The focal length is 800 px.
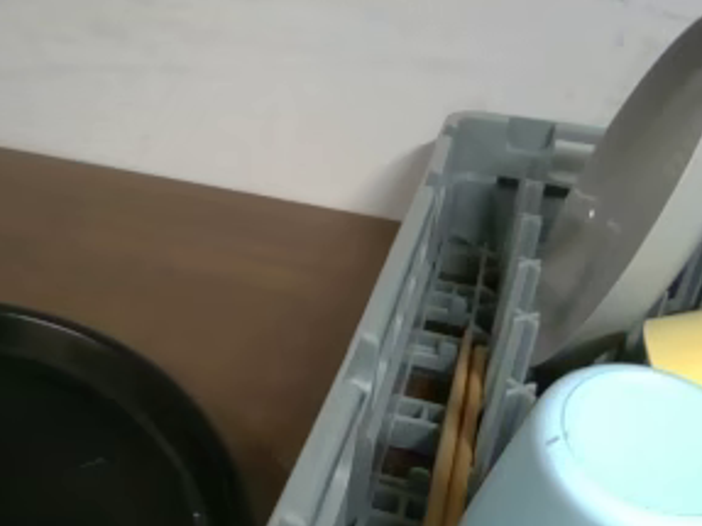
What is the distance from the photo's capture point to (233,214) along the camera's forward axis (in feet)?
2.069

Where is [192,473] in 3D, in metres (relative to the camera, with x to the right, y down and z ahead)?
(-0.072, 0.094, 0.347)

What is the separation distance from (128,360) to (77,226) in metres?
0.217

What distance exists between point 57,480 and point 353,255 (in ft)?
0.984

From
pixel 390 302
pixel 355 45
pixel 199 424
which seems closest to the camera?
pixel 390 302

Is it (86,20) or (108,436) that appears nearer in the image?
(108,436)

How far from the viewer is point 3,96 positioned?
0.689 metres

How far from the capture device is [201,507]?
0.331 m

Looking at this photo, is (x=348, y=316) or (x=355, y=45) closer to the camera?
(x=348, y=316)

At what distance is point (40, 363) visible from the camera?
0.405m

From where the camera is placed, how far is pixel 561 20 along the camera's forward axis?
574 mm

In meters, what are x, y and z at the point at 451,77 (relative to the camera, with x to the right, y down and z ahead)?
(0.070, -0.135, 0.603)

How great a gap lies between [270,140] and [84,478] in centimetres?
37.2

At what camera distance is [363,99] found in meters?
0.622

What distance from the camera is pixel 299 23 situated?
60.8 cm

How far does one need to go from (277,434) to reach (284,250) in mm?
211

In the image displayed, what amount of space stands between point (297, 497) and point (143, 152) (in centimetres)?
52.5

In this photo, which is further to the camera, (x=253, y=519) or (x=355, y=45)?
(x=355, y=45)

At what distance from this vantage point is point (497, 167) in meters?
0.580

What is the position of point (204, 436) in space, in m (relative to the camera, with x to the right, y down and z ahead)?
(-0.068, 0.080, 0.357)

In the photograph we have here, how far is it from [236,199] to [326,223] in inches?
3.28

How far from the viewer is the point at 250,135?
2.145 feet

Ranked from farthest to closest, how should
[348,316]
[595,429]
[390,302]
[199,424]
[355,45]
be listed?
[355,45]
[348,316]
[199,424]
[390,302]
[595,429]
